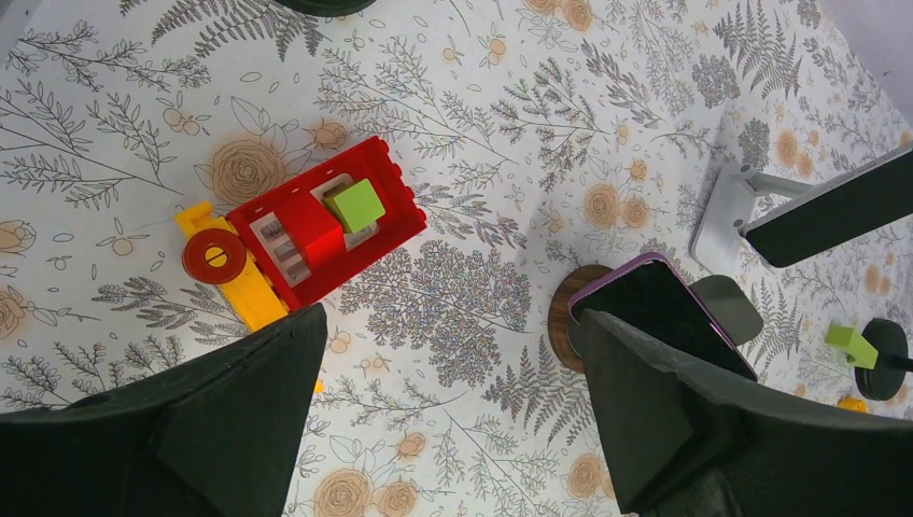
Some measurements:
**Is the horizontal gap from the phone at pixel (657, 307) to the left edge bigger than half the image width? Answer in JSON.**
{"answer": "yes"}

**If the arm carries something sideways from the phone at pixel (657, 307) to the red toy truck at pixel (323, 226), which direction does it move across the picture, left or right? Answer in JSON.**
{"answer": "left"}

